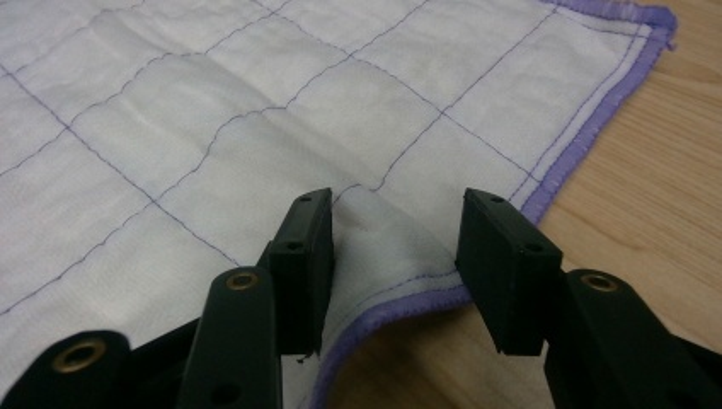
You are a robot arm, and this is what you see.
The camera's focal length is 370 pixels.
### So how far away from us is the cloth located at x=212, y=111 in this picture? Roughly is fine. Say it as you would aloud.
fourteen centimetres

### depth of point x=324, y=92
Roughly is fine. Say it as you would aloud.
fourteen centimetres

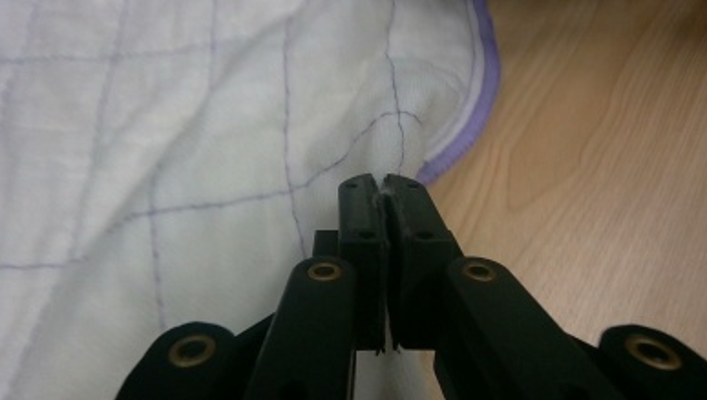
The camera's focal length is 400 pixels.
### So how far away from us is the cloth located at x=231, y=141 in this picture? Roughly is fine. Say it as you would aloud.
fourteen centimetres

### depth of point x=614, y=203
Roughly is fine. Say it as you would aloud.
fourteen centimetres

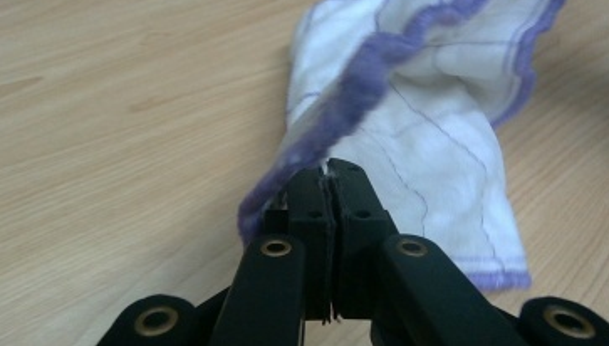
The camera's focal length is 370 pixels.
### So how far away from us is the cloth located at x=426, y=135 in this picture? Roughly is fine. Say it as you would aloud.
eighteen centimetres

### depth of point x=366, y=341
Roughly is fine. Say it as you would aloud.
fifteen centimetres

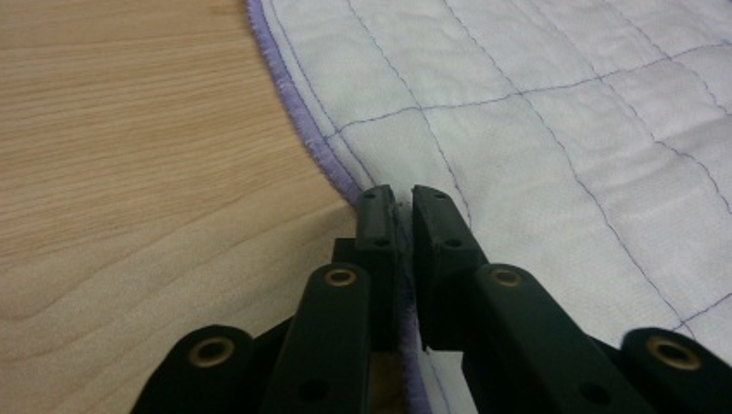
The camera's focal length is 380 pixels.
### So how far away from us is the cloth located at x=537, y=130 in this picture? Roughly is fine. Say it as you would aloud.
fourteen centimetres

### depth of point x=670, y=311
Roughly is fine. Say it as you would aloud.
eleven centimetres

